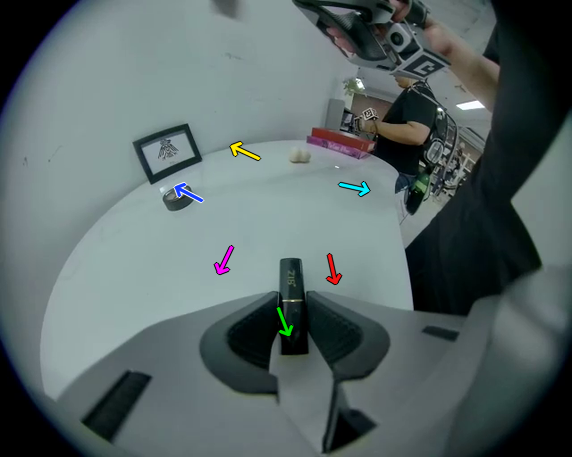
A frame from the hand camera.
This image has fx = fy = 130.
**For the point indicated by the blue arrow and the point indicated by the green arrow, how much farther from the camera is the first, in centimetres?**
11.7 centimetres.

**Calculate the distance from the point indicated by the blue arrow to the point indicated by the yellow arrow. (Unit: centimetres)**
32.3 centimetres.

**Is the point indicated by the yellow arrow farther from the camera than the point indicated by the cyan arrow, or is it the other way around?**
The point indicated by the yellow arrow.

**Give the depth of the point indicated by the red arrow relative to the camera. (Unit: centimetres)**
12.2 centimetres.

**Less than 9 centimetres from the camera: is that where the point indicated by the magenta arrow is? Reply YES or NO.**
NO.

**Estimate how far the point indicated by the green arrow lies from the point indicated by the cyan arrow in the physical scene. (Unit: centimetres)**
29.5 centimetres.

